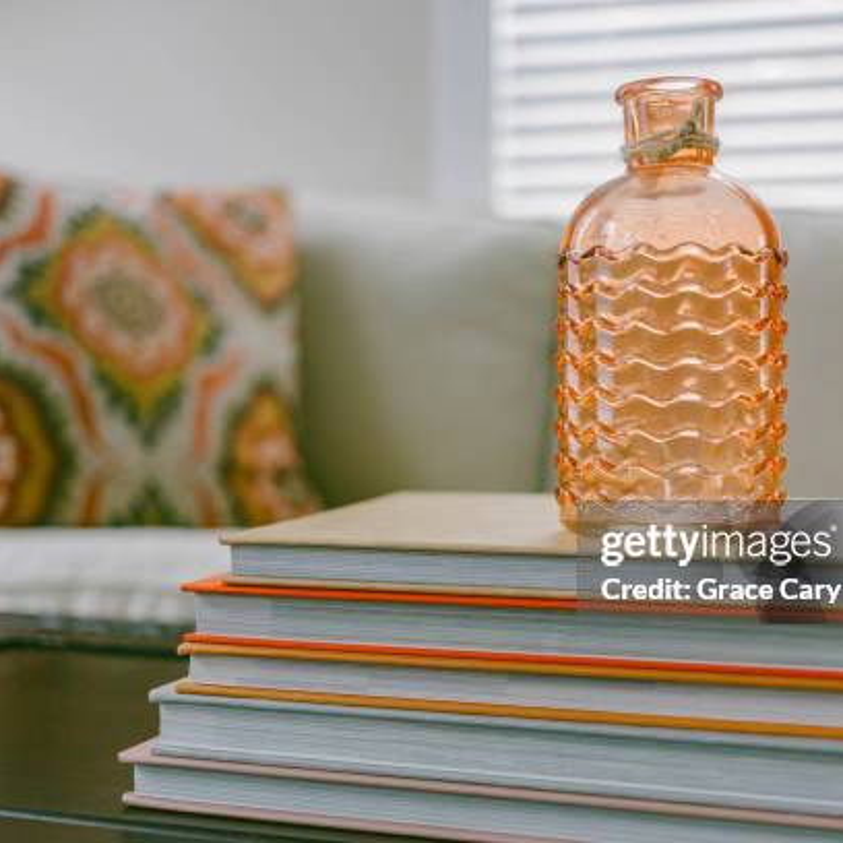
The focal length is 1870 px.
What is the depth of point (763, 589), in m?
0.548
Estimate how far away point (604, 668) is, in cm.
55.9
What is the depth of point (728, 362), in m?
0.663
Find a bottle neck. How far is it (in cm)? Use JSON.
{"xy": [668, 131], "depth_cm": 65.9}
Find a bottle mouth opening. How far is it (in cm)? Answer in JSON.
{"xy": [670, 87], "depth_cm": 64.9}
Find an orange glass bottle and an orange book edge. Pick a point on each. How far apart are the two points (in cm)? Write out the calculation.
Orange glass bottle: pixel (672, 329), depth ≈ 66.8 cm
Orange book edge: pixel (608, 664), depth ≈ 55.9 cm
Difference across the image ≈ 11.0 cm
Depth difference = 66.8 - 55.9 = 10.9 cm
Straight-line distance = sqrt(difference across the image^2 + depth difference^2) = sqrt(11.0^2 + 10.9^2) = 15.5 cm
